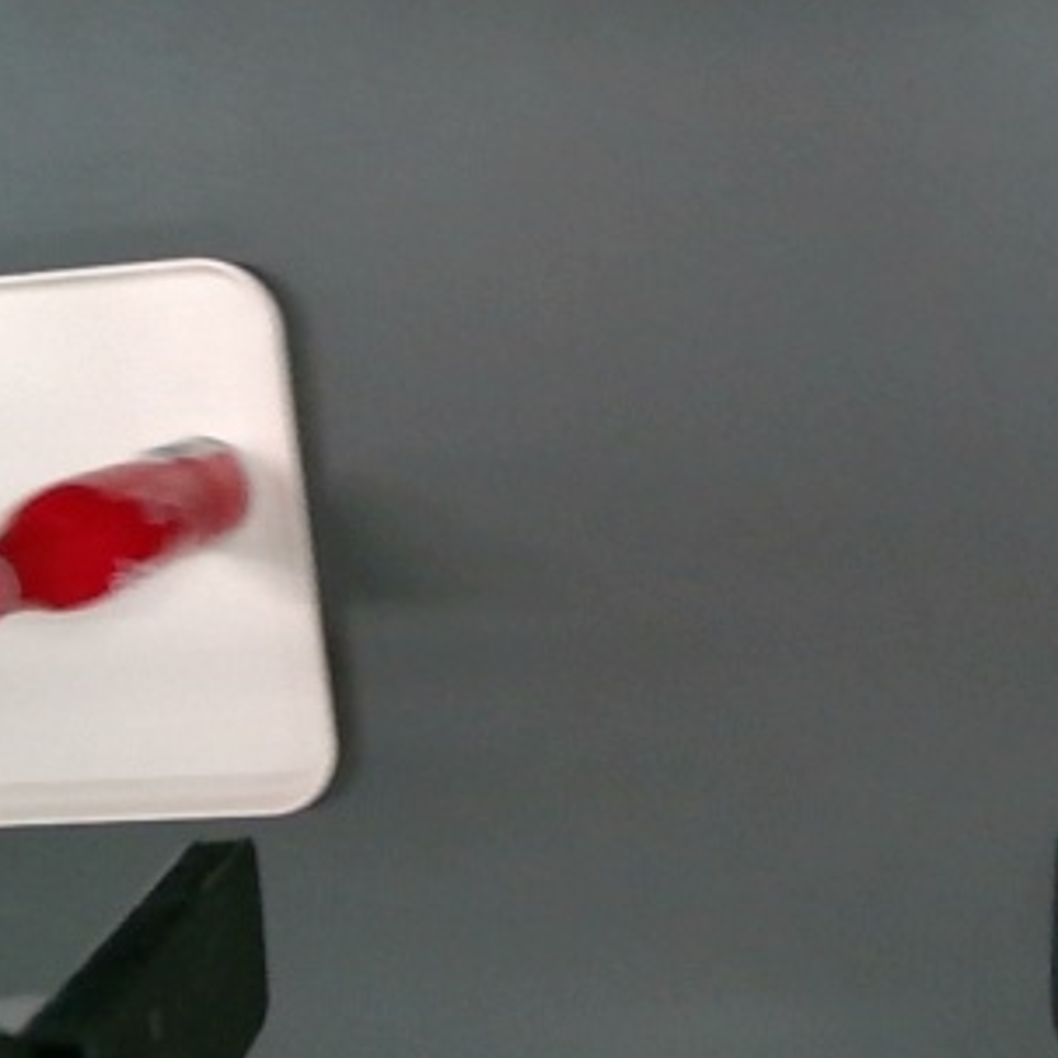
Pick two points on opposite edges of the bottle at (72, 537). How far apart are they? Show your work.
Actual size ≈ 4.4 cm
Opposite edges: (50, 491), (104, 600)
Apparent size = √((104 - 50)² + (600 - 491)²) = 122 px
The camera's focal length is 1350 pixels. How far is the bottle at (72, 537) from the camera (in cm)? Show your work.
Depth = focal length × actual size / apparent size = 1350 × 4.4 / 122 = 48.7 cm
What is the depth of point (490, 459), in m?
0.623
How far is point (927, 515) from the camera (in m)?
0.612
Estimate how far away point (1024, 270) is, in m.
0.595
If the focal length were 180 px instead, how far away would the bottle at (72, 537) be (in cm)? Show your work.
Depth = focal length × actual size / apparent size = 180 × 4.4 / 122 = 6.5 cm
